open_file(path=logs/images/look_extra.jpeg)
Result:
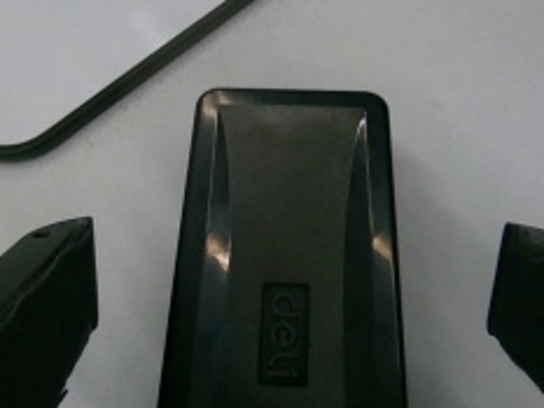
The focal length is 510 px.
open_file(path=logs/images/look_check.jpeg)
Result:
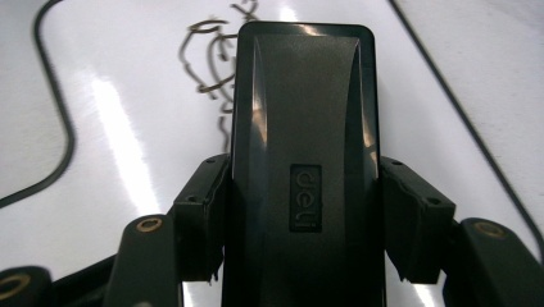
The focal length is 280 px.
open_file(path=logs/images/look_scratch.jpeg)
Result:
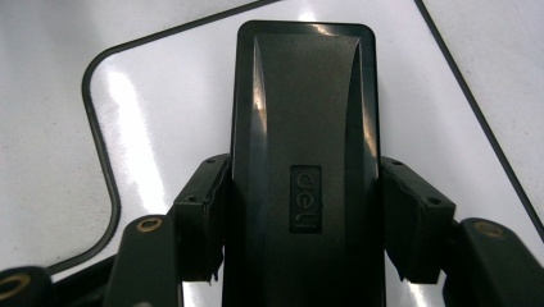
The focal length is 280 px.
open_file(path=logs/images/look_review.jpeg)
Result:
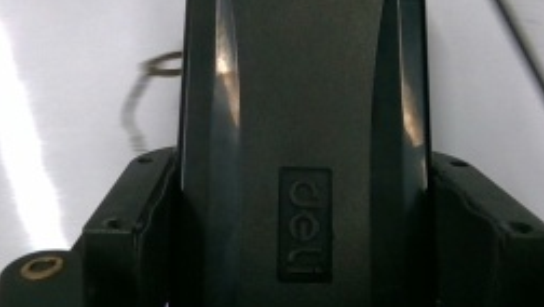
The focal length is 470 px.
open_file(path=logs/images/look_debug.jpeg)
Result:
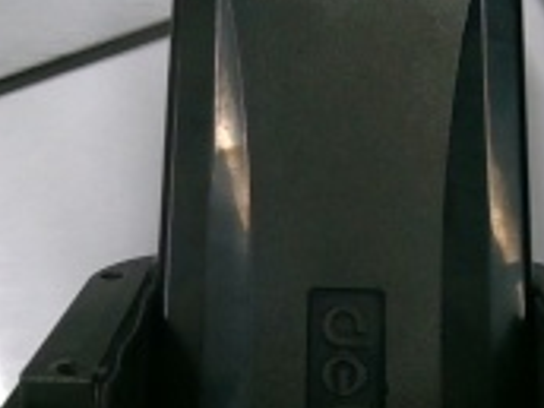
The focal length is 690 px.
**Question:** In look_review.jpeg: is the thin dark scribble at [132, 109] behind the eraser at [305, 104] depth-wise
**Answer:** yes

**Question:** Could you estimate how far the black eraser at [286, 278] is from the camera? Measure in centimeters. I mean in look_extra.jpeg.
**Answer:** roughly 10.9 cm

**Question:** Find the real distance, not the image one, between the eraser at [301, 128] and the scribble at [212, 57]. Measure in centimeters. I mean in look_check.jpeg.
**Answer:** roughly 6.8 cm

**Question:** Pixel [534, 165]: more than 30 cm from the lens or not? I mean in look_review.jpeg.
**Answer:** no

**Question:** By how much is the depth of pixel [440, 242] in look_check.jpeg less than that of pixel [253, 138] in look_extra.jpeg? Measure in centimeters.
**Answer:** 6.2 cm

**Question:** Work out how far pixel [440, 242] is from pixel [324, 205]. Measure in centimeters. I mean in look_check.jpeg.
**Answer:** roughly 2.8 cm

